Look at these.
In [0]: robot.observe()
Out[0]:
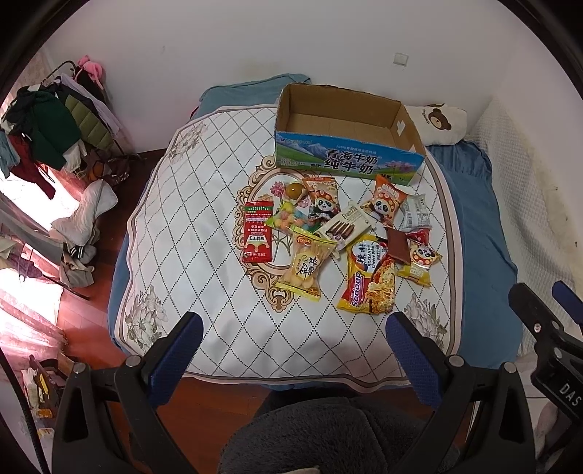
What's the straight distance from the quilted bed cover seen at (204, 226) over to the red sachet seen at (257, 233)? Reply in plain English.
roughly 4.6 inches
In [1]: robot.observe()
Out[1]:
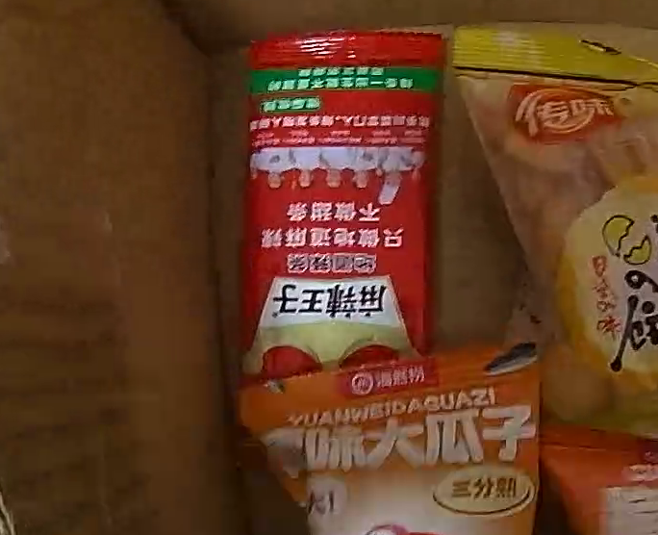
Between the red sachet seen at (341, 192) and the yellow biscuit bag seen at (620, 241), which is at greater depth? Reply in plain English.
The red sachet, I'd say.
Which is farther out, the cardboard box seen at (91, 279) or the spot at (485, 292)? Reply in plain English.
The spot at (485, 292) lies farther out.
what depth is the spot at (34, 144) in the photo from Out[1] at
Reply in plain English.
Roughly 4.1 inches from the viewpoint.
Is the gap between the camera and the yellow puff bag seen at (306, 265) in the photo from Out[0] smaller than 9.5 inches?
no
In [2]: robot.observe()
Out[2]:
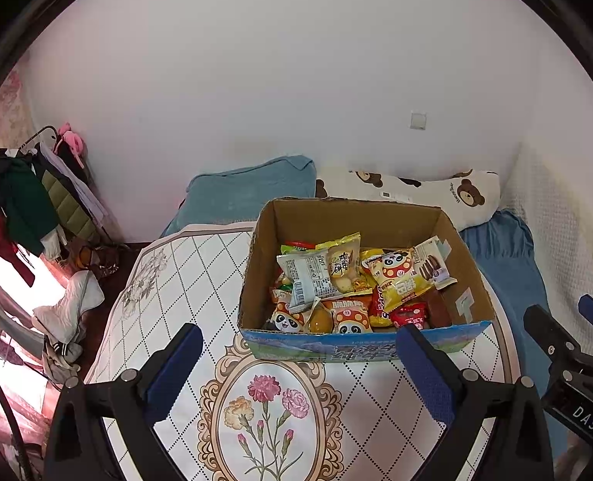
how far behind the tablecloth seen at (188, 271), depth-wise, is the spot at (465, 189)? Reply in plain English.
Looks like 18.8 inches.
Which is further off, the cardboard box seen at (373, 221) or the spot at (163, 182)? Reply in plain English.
The spot at (163, 182) is the farther one.
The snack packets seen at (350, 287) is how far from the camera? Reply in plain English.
That's 13.9 inches.
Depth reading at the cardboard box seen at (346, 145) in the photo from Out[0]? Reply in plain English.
The camera is 15.8 inches from the cardboard box seen at (346, 145) in the photo from Out[0].
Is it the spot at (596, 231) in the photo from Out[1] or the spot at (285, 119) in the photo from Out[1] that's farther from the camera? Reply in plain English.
The spot at (285, 119) in the photo from Out[1] sits farther back.
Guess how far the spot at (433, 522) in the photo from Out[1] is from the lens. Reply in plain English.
Approximately 5.3 inches.
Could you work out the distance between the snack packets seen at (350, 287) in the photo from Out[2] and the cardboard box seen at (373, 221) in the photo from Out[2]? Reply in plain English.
Around 5.5 inches, point to point.
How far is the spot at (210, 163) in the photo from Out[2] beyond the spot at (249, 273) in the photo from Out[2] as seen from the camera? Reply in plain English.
The spot at (210, 163) in the photo from Out[2] is 35.7 inches farther back.
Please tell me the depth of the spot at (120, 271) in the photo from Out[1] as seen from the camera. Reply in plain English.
5.0 inches or so.
